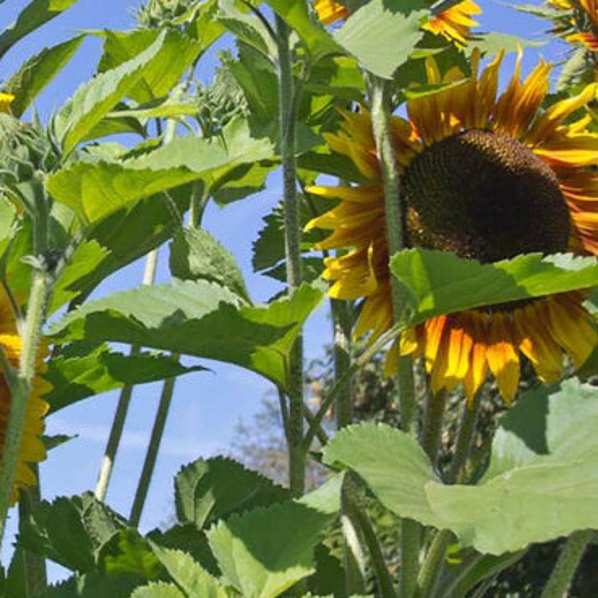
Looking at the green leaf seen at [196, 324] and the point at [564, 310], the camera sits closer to the green leaf seen at [196, 324].
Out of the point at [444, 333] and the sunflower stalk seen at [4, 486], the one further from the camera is the point at [444, 333].
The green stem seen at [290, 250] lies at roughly 1.34 meters from the camera.
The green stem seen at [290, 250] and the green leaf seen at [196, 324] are 0.11 meters apart.
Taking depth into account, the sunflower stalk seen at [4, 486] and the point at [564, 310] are 0.41 meters apart.
